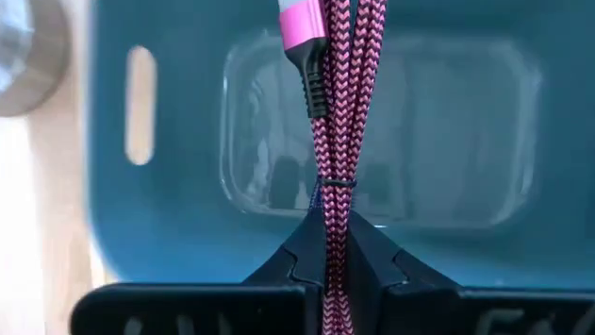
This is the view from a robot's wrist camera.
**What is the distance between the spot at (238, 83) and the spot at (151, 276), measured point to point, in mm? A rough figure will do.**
Approx. 154 mm

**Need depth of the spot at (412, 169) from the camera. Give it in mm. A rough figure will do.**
Approx. 237 mm

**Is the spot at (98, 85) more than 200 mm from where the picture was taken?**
Nope

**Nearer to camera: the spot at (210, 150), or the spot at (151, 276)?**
The spot at (151, 276)

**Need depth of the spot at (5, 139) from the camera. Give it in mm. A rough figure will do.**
Approx. 263 mm

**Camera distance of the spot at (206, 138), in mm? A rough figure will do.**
Approx. 227 mm

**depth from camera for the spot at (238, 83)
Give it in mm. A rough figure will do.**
Approx. 243 mm

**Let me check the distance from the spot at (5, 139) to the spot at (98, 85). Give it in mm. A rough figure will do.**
Approx. 201 mm

